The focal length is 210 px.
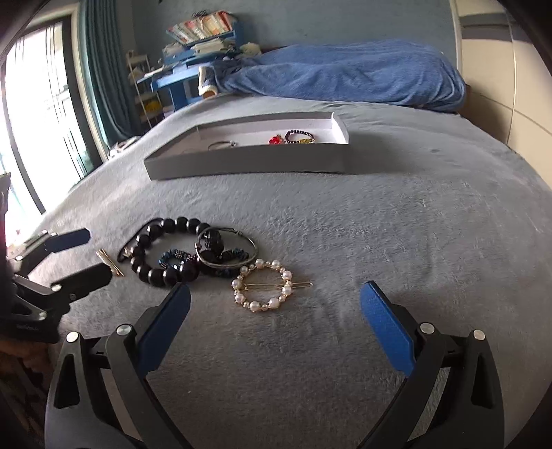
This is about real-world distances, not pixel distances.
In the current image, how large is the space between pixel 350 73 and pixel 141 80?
5.116 ft

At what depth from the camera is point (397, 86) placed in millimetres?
661

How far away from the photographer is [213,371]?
0.091 metres

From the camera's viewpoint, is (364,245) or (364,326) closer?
(364,326)

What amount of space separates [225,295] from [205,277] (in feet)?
0.074

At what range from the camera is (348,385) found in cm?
7.8

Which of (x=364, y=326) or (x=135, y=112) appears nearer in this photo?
(x=364, y=326)

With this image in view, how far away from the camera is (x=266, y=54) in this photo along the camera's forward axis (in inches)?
41.71

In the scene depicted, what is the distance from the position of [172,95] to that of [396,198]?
2093mm

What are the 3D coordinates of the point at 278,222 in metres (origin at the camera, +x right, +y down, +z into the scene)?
(0.004, -0.004, 0.182)

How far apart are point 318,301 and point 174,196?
0.212 m

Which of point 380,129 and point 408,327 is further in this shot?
point 380,129

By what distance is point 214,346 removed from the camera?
103 mm

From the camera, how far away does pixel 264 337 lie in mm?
107

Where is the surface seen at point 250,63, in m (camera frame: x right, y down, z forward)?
(-0.144, -1.025, 1.039)

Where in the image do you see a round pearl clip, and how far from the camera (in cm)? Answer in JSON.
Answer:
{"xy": [264, 287], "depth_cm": 13.4}

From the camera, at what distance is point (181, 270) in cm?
13.8

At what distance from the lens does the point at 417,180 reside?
0.214m
